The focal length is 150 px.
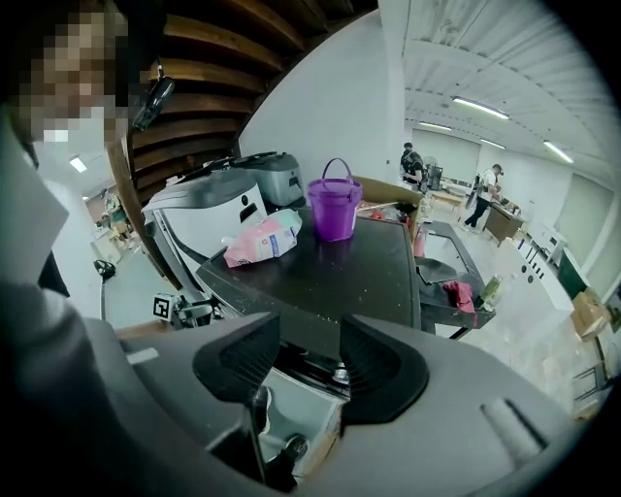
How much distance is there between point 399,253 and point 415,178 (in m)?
2.586

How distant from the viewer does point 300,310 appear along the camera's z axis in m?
0.280

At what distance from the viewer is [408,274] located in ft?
1.082

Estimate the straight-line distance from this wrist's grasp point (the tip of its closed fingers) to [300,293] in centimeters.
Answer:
21.6

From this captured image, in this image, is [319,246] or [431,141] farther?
[431,141]

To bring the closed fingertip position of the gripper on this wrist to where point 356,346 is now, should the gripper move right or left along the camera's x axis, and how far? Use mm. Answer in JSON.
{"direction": "right", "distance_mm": 35}

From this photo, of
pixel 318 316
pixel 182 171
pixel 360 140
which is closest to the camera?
pixel 318 316

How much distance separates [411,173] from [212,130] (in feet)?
9.852

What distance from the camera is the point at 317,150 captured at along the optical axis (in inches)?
51.25

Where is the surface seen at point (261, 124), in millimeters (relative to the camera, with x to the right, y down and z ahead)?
(-538, -1301, 1303)

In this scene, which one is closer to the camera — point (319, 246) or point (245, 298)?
point (245, 298)

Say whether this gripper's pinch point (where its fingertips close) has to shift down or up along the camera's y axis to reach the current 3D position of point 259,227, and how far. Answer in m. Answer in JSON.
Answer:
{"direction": "up", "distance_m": 0.095}

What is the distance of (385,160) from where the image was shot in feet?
3.751

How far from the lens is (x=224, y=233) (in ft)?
1.981

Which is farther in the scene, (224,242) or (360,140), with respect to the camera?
(360,140)

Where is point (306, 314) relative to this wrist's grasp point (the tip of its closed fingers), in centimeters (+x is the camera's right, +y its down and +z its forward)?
(-0.2, 8.8, 16.4)

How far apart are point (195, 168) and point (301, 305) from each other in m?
1.805

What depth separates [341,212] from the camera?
1.331 feet

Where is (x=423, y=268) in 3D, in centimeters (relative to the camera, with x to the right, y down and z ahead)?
(61.6, 13.8, 67.6)

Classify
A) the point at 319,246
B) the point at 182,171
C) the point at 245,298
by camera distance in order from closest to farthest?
1. the point at 245,298
2. the point at 319,246
3. the point at 182,171

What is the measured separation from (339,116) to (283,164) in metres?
0.667

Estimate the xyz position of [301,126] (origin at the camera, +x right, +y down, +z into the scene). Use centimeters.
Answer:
(-9.0, -113.2, 120.1)

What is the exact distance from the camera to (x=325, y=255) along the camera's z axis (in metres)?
0.415

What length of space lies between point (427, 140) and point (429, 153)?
512 millimetres

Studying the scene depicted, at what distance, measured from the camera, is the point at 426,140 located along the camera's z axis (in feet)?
12.456

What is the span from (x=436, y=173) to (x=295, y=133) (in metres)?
6.057

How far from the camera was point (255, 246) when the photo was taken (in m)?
0.359
